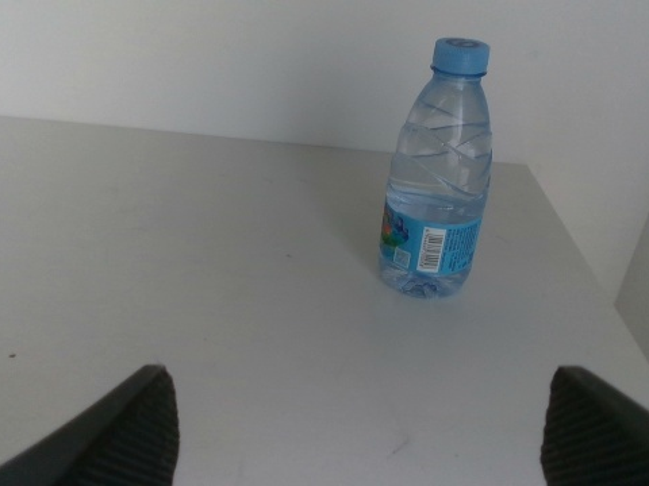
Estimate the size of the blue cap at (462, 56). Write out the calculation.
True size ≈ 3.0 cm
Edges: (434, 54), (486, 59)
Size in pixels = √((486 − 434)² + (59 − 54)²) = 52 px
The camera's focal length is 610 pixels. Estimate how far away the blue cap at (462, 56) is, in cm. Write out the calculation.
Distance = focal length × true size / size in pixels = 610 × 3.0 / 52 = 35.2 cm
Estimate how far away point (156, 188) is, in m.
0.53
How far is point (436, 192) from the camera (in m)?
0.38
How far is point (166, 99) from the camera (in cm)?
61.9
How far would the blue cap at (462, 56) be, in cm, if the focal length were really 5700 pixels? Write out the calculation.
Distance = focal length × true size / size in pixels = 5700 × 3.0 / 52 = 328.8 cm
